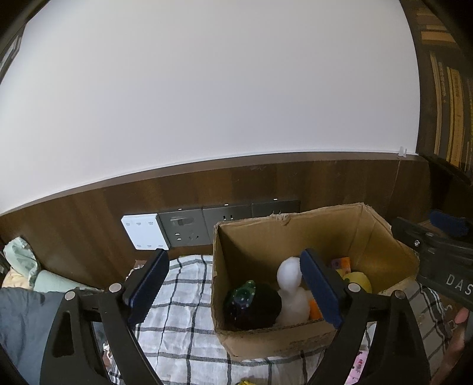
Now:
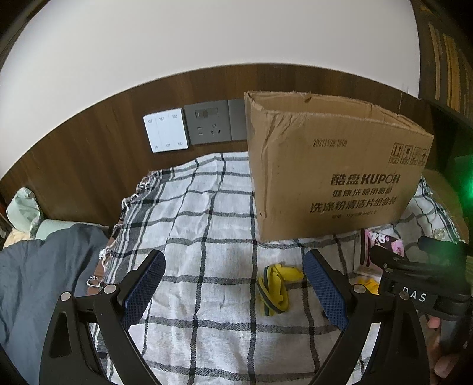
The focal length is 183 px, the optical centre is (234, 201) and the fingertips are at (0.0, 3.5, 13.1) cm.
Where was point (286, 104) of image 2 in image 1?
[262, 231]
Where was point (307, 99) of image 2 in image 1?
[285, 222]
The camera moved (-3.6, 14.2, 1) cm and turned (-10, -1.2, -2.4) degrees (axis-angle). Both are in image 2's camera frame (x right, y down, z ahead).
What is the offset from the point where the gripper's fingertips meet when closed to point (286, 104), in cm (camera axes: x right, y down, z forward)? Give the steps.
Same point in image 1: (262, 231)
Lens distortion: too large to triangulate
Estimated depth ≈ 23.5 cm
Right of the camera ≈ 7.7 cm
Down from the camera ≈ -14.2 cm
Offset = (right, down, depth) - fingertips = (7.7, -14.2, 23.5) - (0.0, 3.5, 13.1) = (7.7, -17.7, 10.4) cm
Between the fingers? no
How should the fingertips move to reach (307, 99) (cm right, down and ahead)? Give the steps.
Same point in image 1: (285, 222)
Lens distortion: too large to triangulate
Estimated depth ≈ 22.5 cm
Right of the camera ≈ 10.7 cm
Down from the camera ≈ -15.1 cm
Offset = (right, down, depth) - fingertips = (10.7, -15.1, 22.5) - (0.0, 3.5, 13.1) = (10.7, -18.6, 9.4) cm
Between the fingers? no
